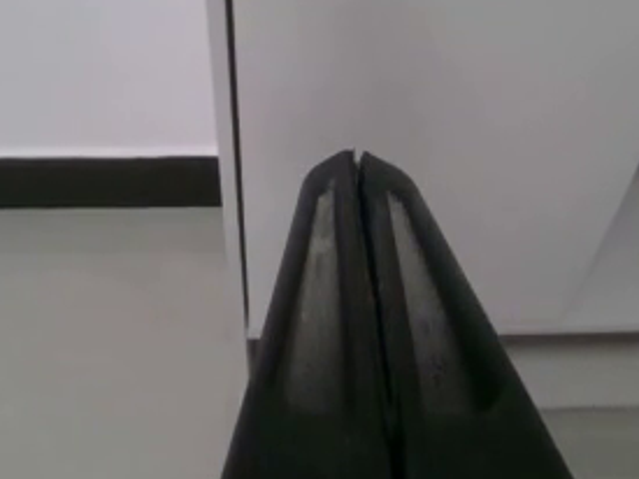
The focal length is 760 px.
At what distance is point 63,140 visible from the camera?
0.652 m

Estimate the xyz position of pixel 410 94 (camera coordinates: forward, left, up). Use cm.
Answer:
(34.9, -4.2, 6.8)

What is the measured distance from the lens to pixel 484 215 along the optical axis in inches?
16.40

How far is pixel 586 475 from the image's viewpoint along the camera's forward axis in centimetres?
58.5

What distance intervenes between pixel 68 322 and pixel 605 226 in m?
0.431

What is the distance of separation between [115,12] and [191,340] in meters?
0.269

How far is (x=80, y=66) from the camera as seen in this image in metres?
0.599

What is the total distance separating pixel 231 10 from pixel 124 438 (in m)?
0.383

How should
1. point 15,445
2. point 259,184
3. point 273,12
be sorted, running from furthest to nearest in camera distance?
1. point 15,445
2. point 259,184
3. point 273,12

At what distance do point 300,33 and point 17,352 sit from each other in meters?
0.422

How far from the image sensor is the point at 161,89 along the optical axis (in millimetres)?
621

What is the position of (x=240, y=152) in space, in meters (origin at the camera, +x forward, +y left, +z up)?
(0.368, 0.039, 0.043)

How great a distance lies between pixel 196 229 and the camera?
0.690 metres

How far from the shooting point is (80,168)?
26.33 inches

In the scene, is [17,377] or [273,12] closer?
[273,12]

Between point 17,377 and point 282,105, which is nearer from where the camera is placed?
point 282,105

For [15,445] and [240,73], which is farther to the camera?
[15,445]

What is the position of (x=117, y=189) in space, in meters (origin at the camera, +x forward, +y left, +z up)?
(0.689, 0.186, 0.047)

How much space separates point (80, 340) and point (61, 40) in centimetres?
24.4

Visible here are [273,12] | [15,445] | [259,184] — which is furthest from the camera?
[15,445]

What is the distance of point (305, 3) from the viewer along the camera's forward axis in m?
0.309

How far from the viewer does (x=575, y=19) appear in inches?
12.82

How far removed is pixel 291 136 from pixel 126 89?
1.000 ft
